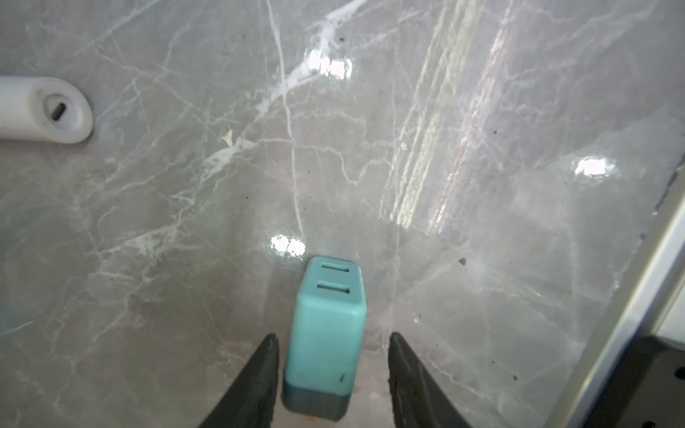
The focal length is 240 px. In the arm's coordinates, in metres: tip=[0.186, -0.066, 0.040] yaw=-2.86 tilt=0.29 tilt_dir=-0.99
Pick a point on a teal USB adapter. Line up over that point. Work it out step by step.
Teal USB adapter: at (325, 325)
Where the gripper would land: (335, 345)
Error right in the picture ≈ -0.003 m
Error up in the picture ≈ 0.013 m
Picture right, in the arm's axes = (cos(yaw), sin(yaw)) = (cos(-2.86), sin(-2.86)) = (-0.961, -0.278)
Picture up, in the arm's axes = (-sin(yaw), cos(yaw)) = (0.278, -0.961)
Move = error right × picture right + error up × picture up = -0.003 × (-0.961, -0.278) + 0.013 × (0.278, -0.961) = (0.006, -0.012) m
Goal = tip + move = (0.186, -0.066) + (0.006, -0.012) = (0.192, -0.078) m
Distance to move = √(0.006² + (-0.012)²) = 0.013 m
Lined up before the move (within 0.02 m)? 0.013 < 0.02, so yes
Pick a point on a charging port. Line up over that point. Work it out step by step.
Charging port: at (59, 112)
Where the gripper would land: (335, 345)
Error right in the picture ≈ -0.119 m
Error up in the picture ≈ 0.086 m
Picture right, in the arm's axes = (cos(yaw), sin(yaw)) = (cos(-2.86), sin(-2.86)) = (-0.961, -0.278)
Picture up, in the arm's axes = (-sin(yaw), cos(yaw)) = (0.278, -0.961)
Move = error right × picture right + error up × picture up = -0.119 × (-0.961, -0.278) + 0.086 × (0.278, -0.961) = (0.138, -0.050) m
Goal = tip + move = (0.186, -0.066) + (0.138, -0.050) = (0.324, -0.116) m
Distance to move = √(0.138² + (-0.050)²) = 0.147 m
Lined up before the move (within 0.02 m)? 0.147 ≥ 0.02, so no
